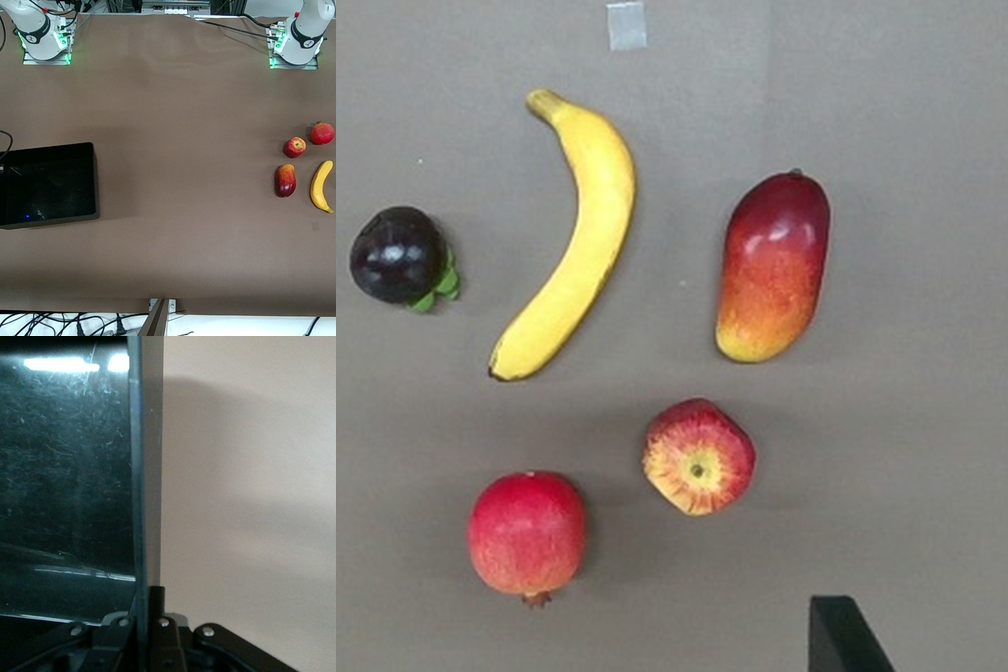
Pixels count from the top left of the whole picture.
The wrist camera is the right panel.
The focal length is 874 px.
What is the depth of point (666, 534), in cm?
59.9
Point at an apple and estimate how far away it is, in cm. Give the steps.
Pixel: (696, 457)
Endpoints: (658, 417), (739, 498)
Size in pixels = √((739 − 658)² + (498 − 417)²) = 115 px
Actual size ≈ 7.0 cm
Depth = focal length × actual size / size in pixels = 874 × 7.0 / 115 = 53.2 cm
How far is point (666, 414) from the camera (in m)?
0.556
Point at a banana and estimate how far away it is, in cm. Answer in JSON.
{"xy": [581, 239], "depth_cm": 54.8}
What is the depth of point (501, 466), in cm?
60.2
